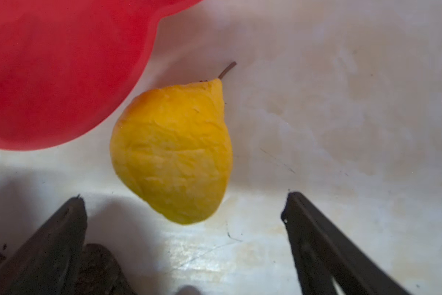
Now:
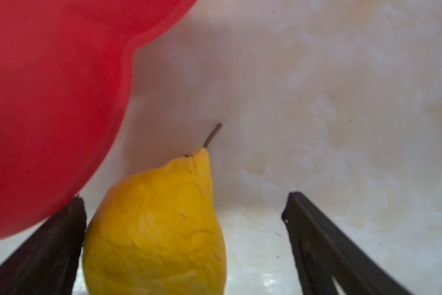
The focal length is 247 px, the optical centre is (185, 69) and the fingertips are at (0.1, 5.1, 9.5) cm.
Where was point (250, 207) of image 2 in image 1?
[267, 144]
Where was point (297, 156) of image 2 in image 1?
[316, 102]
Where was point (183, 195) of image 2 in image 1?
[197, 99]
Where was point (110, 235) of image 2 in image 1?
[134, 118]
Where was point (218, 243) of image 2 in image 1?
[225, 139]
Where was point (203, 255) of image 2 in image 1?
[211, 140]
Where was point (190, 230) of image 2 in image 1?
[201, 120]
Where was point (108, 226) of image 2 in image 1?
[133, 113]
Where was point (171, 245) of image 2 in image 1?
[184, 126]
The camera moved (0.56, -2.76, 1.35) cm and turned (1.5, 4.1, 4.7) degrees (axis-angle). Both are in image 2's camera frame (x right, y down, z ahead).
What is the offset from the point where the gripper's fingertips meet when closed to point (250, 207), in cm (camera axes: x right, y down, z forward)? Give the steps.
In image 1: (267, 144)
Lens distortion: small
Without the rotation = (267, 144) rotated by (-1.5, -4.1, -4.7) degrees = (254, 143)
Disparity in y = 143 - 207 = -64 px
Pixels from centre = 143 - 69 = 74 px
Depth = (focal length * move down - pixels from centre * move ahead) / disparity = (247 * (-2.76) - 74 * 1.35) / (-64) = (-681.72 - 99.9) / (-64) = -781.62 / (-64) = 12.2 cm
Right of the camera ≈ 3.2 cm
Down from the camera ≈ 6.4 cm
From the fingertips = (right, down, depth) - fingertips = (3.2, 6.4, 12.2) - (0.1, 5.1, 9.5) = (3.1, 1.3, 2.7) cm
Between the fingers? no
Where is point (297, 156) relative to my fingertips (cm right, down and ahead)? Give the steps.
In image 1: (316, 102)
Lens distortion: small
Without the rotation = (316, 102) rotated by (-1.5, -4.1, -4.7) degrees = (297, 98)
Disparity in y = 98 - 156 = -58 px
Pixels from centre = 98 - 69 = 29 px
Depth = (focal length * move down - pixels from centre * move ahead) / disparity = (247 * (-2.76) - 29 * 1.35) / (-58) = (-681.72 - 39.15) / (-58) = -720.87 / (-58) = 12.4 cm
Right of the camera ≈ 5.7 cm
Down from the camera ≈ 4.1 cm
From the fingertips = (right, down, depth) - fingertips = (5.7, 4.1, 12.4) - (0.1, 5.1, 9.5) = (5.6, -1.0, 2.9) cm
Between the fingers? no
